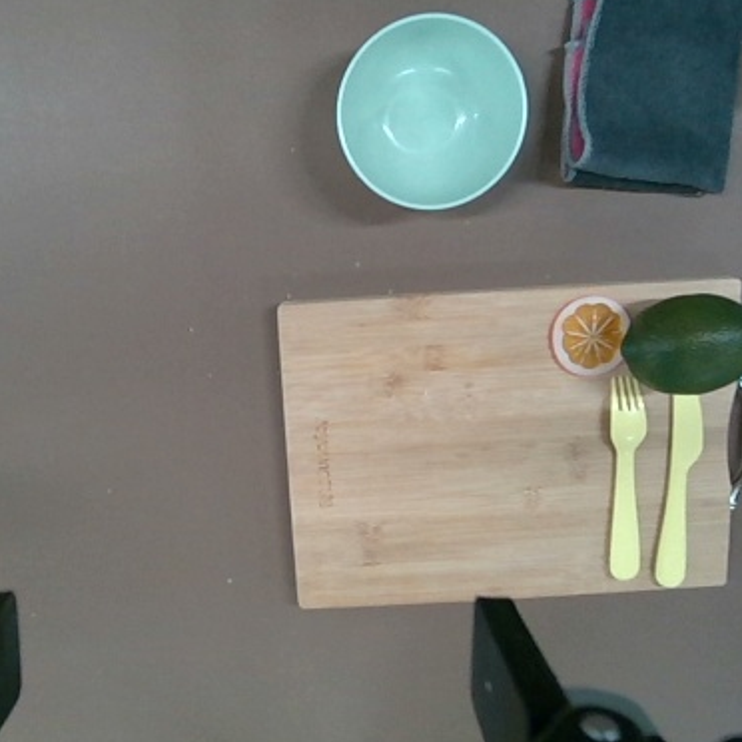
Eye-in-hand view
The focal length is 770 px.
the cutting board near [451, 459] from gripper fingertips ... 425 millimetres
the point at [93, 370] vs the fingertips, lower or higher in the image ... higher
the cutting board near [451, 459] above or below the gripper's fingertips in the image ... above
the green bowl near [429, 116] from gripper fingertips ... 426 millimetres
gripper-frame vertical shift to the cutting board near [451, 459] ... down: 80 millimetres
